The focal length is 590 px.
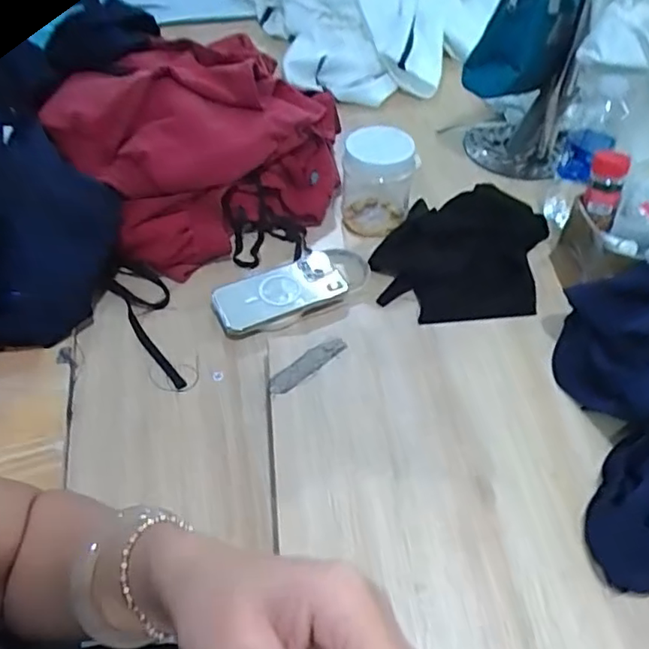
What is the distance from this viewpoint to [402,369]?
2.049ft

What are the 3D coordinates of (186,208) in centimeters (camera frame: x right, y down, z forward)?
(-17.4, -14.7, 73.9)

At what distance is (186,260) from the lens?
754 millimetres

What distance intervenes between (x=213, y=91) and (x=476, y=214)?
378mm

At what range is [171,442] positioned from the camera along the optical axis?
24.73 inches

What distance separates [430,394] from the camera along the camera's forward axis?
598mm

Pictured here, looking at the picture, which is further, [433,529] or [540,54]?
[540,54]

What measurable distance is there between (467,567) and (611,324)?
0.904ft

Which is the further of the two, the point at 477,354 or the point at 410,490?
the point at 477,354

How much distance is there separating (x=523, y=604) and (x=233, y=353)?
0.40 m

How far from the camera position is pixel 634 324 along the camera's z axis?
565 millimetres

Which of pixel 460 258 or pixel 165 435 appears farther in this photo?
pixel 460 258

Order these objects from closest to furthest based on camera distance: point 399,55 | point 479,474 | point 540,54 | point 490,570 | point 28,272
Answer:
1. point 490,570
2. point 479,474
3. point 28,272
4. point 540,54
5. point 399,55

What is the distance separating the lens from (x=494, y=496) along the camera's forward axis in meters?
0.53

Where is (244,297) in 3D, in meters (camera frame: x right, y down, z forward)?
(-0.097, -0.032, 0.708)

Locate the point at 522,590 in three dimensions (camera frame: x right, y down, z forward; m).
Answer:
(0.163, 0.218, 0.481)

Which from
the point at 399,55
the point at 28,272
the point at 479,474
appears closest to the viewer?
the point at 479,474

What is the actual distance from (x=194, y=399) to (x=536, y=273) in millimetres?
493

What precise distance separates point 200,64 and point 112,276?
0.31 metres

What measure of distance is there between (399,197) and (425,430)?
0.38m

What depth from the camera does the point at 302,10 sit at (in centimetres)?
119.2

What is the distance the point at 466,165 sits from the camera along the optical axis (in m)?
0.94

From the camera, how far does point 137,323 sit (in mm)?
700
